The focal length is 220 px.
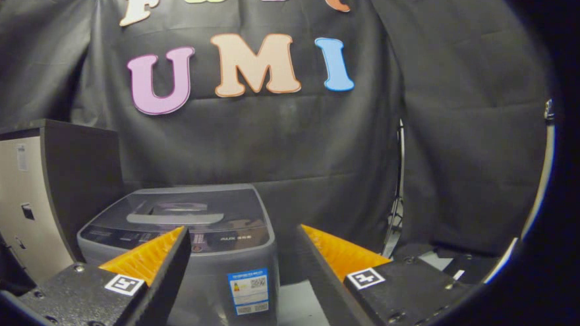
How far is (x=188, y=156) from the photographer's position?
2.115ft

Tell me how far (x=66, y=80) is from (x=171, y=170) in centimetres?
65.4

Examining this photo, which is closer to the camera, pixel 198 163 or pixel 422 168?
pixel 198 163

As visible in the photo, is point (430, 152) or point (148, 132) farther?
point (430, 152)

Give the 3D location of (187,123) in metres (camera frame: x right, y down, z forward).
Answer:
(-0.330, -0.145, 0.633)

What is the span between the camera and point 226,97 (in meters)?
0.65

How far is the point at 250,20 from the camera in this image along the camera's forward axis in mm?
641

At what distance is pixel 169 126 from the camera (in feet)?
2.04

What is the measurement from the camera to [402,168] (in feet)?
3.00

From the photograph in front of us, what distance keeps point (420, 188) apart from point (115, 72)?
144.8 cm

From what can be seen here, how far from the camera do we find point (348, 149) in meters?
0.78

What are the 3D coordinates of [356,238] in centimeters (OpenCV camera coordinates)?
(30.0, 37.6, 85.9)

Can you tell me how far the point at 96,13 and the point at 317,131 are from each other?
126.6 centimetres

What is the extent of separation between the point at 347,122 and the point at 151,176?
0.73 m

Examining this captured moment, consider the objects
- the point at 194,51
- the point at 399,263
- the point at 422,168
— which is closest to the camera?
the point at 399,263

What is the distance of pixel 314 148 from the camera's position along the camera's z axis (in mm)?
749

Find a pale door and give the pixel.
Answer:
[28, 196]

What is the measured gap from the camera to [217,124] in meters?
0.65
